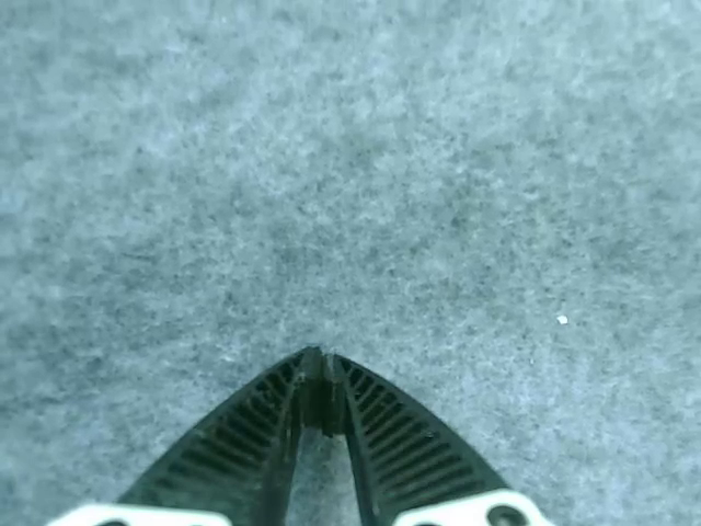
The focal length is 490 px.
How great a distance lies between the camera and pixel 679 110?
0.133 metres

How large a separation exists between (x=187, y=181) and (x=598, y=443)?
0.425ft

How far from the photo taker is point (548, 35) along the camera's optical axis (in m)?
0.129

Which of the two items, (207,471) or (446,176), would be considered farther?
(446,176)

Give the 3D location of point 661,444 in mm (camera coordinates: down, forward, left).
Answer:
(48, 131, -78)

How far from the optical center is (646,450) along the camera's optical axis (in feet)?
0.437

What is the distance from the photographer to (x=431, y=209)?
0.132 meters

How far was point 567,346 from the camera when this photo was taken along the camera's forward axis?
0.427 ft

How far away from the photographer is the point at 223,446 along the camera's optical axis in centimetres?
9.5

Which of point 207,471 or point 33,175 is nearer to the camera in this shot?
point 207,471

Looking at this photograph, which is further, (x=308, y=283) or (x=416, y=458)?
(x=308, y=283)

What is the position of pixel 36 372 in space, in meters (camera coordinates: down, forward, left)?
(0.027, 0.124, 0.082)

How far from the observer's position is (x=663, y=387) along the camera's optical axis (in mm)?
127

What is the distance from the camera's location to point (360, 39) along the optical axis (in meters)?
0.124

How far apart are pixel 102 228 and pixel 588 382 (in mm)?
132

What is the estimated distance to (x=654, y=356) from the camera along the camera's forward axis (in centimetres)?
12.7

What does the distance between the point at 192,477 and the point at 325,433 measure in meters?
0.045

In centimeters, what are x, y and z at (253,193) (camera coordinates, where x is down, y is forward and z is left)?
(-1.8, 12.9, 2.9)

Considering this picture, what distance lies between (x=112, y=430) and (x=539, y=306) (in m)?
0.115

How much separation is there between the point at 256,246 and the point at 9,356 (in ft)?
0.219

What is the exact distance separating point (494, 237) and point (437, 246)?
0.016m
